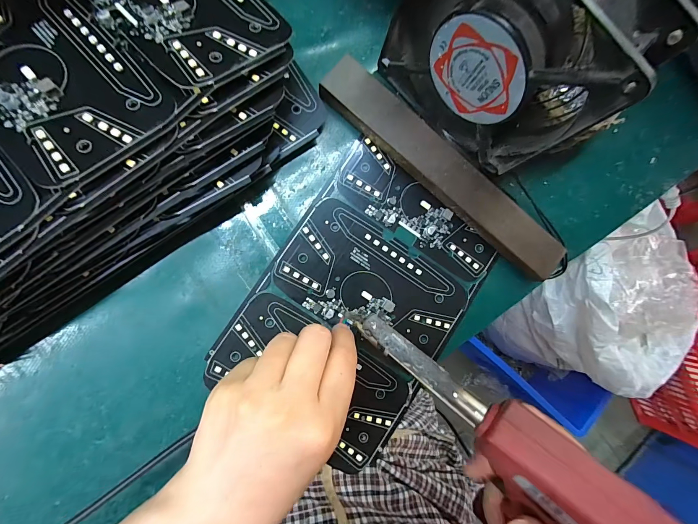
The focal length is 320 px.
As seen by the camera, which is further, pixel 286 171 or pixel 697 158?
pixel 697 158

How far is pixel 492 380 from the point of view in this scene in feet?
3.187

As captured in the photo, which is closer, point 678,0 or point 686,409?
point 678,0

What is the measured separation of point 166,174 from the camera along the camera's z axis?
171 millimetres

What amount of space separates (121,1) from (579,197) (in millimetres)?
330

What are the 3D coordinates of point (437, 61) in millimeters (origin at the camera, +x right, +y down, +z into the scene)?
(53, -119, 188)

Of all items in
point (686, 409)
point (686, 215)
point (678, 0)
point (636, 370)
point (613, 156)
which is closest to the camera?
point (678, 0)

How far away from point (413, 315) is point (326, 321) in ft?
0.206

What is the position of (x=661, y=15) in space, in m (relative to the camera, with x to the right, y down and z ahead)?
(0.131, -0.103, 0.132)

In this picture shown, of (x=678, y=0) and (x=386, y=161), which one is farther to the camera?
(x=386, y=161)

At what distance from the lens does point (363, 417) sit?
22.1 cm

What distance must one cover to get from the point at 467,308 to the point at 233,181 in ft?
0.603

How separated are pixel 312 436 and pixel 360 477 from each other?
0.646 feet

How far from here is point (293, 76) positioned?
21.8cm

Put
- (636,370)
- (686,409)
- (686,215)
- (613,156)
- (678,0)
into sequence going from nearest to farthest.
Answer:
(678,0), (613,156), (636,370), (686,409), (686,215)

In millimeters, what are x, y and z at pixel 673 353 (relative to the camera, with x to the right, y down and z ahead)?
(662, 187, 646)

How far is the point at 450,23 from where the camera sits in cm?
16.5

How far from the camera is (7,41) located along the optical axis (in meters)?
0.166

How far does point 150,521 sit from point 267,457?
72mm

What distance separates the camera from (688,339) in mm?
639

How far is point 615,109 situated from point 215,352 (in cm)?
25.2

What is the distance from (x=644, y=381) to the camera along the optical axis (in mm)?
616

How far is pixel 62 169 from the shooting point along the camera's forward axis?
0.150 m
